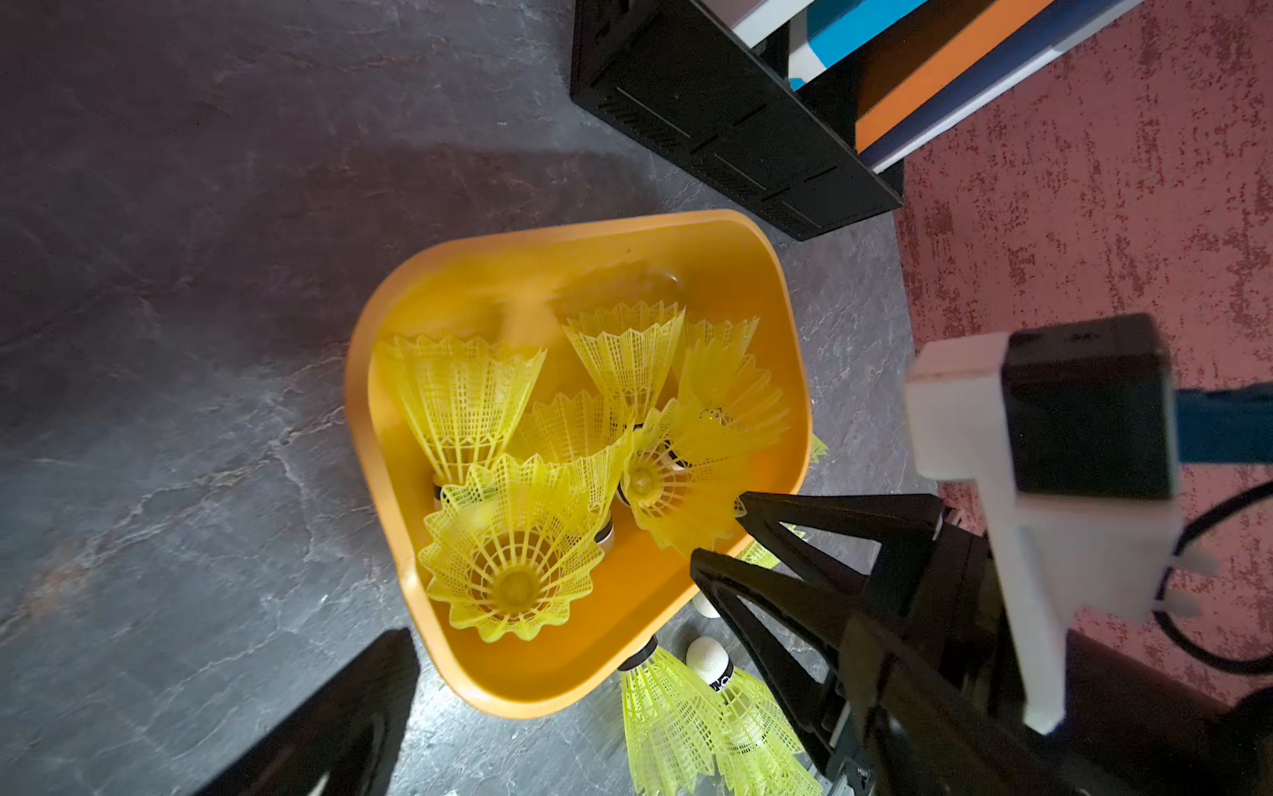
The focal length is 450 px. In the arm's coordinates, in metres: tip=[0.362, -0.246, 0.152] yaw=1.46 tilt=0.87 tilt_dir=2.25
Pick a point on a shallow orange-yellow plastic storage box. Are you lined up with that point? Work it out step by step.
Shallow orange-yellow plastic storage box: at (453, 274)
Going straight down, the gripper lands at: (464, 558)
Offset right in the image ≈ -0.014 m
Offset up in the image ≈ 0.097 m
Image right, in the arm's axes = (cos(yaw), sin(yaw)) = (cos(1.46), sin(1.46)) = (0.111, 0.994)
Image up, in the arm's axes = (-sin(yaw), cos(yaw)) = (-0.994, 0.111)
Move = offset right · image right + offset up · image up = -0.014 · (0.111, 0.994) + 0.097 · (-0.994, 0.111) = (-0.098, -0.003) m
Target = tip + move = (0.362, -0.246) + (-0.098, -0.003) = (0.264, -0.249) m
Distance to move = √((-0.098)² + (-0.003)²) = 0.098 m
Lined up (within 0.02 m)? 0.098 ≥ 0.02, so no
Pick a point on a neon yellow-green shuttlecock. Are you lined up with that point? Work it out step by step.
Neon yellow-green shuttlecock: at (461, 385)
Going straight down, the gripper lands at: (464, 558)
Offset right in the image ≈ -0.009 m
Offset up in the image ≈ 0.060 m
Image right, in the arm's axes = (cos(yaw), sin(yaw)) = (cos(1.46), sin(1.46)) = (0.111, 0.994)
Image up, in the arm's axes = (-sin(yaw), cos(yaw)) = (-0.994, 0.111)
Move = offset right · image right + offset up · image up = -0.009 · (0.111, 0.994) + 0.060 · (-0.994, 0.111) = (-0.061, -0.002) m
Target = tip + move = (0.362, -0.246) + (-0.061, -0.002) = (0.301, -0.248) m
Distance to move = √((-0.061)² + (-0.002)²) = 0.061 m
Lined up (within 0.02 m)? 0.061 ≥ 0.02, so no
